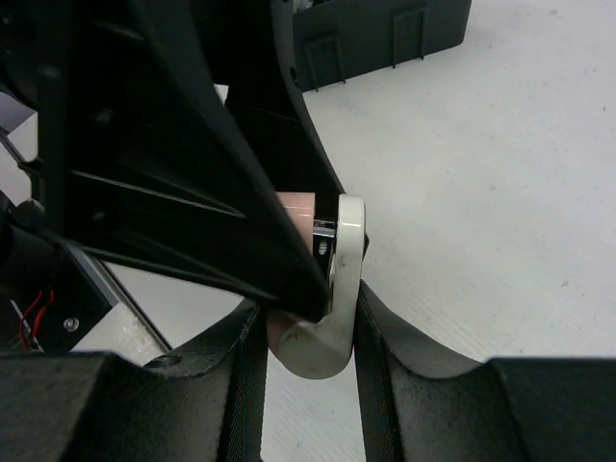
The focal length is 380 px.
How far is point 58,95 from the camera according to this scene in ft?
0.272

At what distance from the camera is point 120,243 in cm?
10.2

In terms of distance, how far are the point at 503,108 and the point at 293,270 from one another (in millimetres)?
365

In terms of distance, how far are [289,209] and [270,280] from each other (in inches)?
0.98

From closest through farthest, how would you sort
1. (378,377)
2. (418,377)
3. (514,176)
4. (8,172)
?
(418,377) < (378,377) < (514,176) < (8,172)

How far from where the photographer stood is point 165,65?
0.086 metres

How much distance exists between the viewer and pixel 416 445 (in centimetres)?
6.1

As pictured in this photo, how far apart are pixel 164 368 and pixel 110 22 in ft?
0.239

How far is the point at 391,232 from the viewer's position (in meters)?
0.352

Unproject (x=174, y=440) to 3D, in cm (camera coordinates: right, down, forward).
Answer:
(-2.0, 2.9, 5.4)

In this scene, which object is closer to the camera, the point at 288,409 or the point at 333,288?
the point at 333,288

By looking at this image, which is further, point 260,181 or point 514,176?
point 514,176

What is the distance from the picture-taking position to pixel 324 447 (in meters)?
0.292

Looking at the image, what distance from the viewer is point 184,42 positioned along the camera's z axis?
3.56 inches

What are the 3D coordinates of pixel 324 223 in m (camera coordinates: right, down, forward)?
(0.003, -0.004, 0.124)

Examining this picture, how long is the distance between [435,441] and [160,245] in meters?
0.083

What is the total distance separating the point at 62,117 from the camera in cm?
8.5
